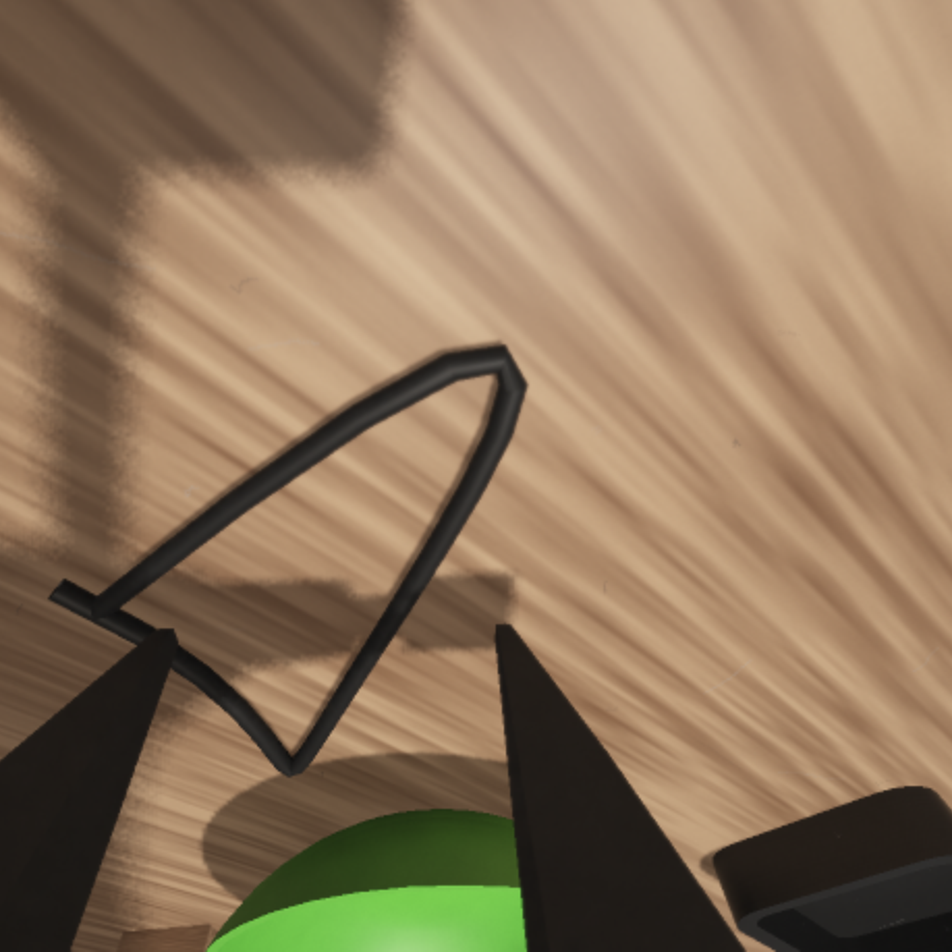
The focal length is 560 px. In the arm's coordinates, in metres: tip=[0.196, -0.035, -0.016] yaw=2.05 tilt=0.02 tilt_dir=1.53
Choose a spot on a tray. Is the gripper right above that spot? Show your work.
Tray: at (882, 909)
Going straight down, the gripper lands at: (339, 603)
Gap right in the picture: about 0.229 m
Gap up in the picture: about -0.210 m
Picture right, in the arm's axes = (cos(yaw), sin(yaw)) = (cos(2.05), sin(2.05)) = (-0.461, 0.887)
Picture up, in the arm's axes = (-sin(yaw), cos(yaw)) = (-0.887, -0.461)
Move = gap right * picture right + gap up * picture up = 0.229 * (-0.461, 0.887) + (-0.210) * (-0.887, -0.461) = (0.081, 0.300) m
New position = tip + move = (0.196, -0.035) + (0.081, 0.300) = (0.277, 0.265) m
Distance to move = sqrt(0.081^2 + 0.300^2) = 0.311 m
Lined up (within 0.02 m)? 0.311 >= 0.02, so no
